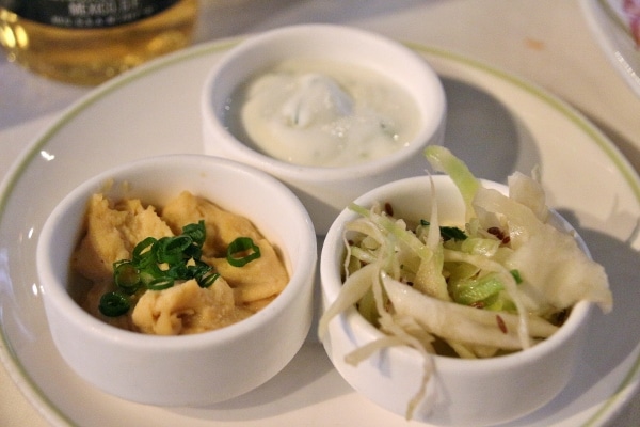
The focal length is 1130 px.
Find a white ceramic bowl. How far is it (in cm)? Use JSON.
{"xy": [200, 351], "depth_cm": 28.1}
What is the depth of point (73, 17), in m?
0.399
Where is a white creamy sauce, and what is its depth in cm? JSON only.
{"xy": [323, 114], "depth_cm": 35.9}
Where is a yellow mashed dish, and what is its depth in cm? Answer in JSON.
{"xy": [181, 294], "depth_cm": 29.1}
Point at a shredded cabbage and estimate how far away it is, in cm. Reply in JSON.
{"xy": [465, 274], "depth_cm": 29.7}
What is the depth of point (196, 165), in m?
0.331
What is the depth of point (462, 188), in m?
0.308
